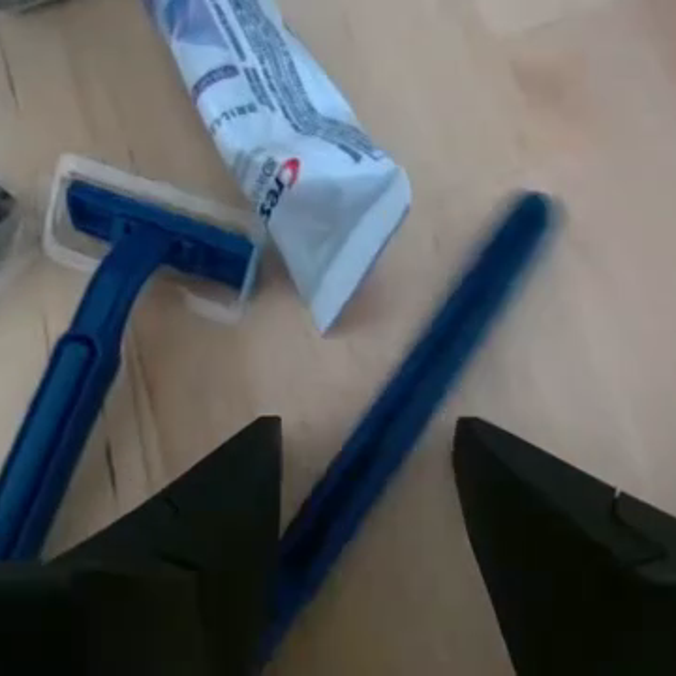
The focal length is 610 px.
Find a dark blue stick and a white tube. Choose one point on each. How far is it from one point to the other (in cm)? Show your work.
Dark blue stick: pixel (434, 357), depth: about 11.6 cm
White tube: pixel (273, 130), depth: about 10.6 cm
Gap in the image plane: about 5.0 cm
Depth gap = 11.6 - 10.6 = 1.0 cm
Distance = sqrt(gap in the image plane^2 + depth gap^2) = sqrt(5.0^2 + 1.0^2) = 5.1 cm
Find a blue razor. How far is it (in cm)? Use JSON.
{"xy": [96, 348], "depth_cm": 10.5}
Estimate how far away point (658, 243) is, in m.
0.121
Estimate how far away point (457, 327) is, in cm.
11.7
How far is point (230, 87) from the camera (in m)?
0.109
